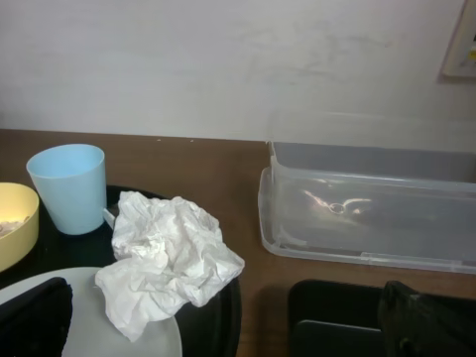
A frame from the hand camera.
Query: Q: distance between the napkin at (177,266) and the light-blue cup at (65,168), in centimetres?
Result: 19.7cm.
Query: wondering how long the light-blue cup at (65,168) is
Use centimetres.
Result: 10.2cm.
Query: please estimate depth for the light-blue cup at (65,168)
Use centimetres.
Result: 37.3cm.
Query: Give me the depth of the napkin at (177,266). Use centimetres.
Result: 27.0cm.
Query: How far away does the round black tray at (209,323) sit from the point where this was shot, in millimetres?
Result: 265mm.
